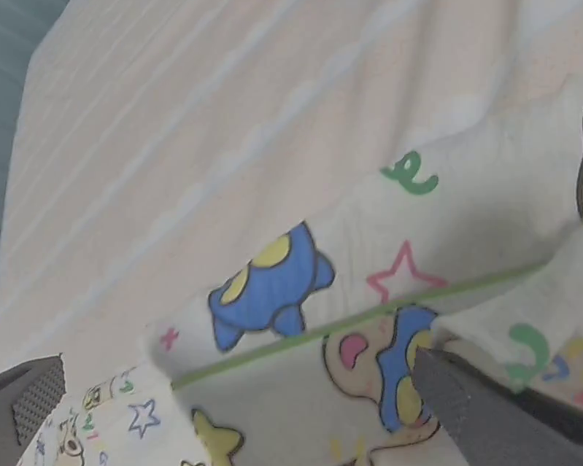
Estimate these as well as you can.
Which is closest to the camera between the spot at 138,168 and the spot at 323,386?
It looks like the spot at 323,386 is nearer.
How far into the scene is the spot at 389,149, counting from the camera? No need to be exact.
The camera is 16 centimetres from the spot at 389,149.
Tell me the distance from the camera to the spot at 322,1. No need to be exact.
Estimated at 20 centimetres.
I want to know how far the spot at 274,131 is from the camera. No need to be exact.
The depth is 20 centimetres.
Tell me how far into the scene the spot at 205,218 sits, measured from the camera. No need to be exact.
Depth: 21 centimetres.
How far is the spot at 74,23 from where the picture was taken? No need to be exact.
Looks like 61 centimetres.
